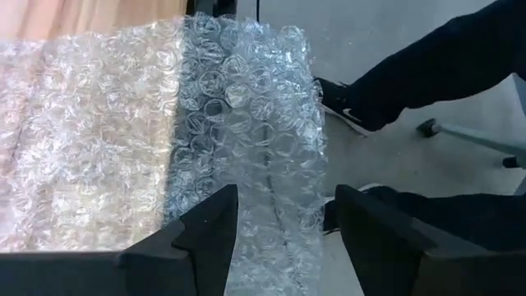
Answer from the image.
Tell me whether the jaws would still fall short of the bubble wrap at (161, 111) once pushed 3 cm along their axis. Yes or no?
Yes.
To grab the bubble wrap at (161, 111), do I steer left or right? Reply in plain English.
To grasp the bubble wrap at (161, 111), the jaws have to slide left.
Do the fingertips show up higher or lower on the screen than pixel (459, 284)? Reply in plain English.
The fingertips are higher in the image.
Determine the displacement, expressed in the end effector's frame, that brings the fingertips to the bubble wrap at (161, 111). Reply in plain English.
In gripper coordinates, the offset from the fingertips to the bubble wrap at (161, 111) is 6.4 cm left, 2.7 cm up and 4.1 cm forward.
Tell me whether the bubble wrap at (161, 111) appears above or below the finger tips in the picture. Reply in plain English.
In the picture, the bubble wrap at (161, 111) is above the finger tips.
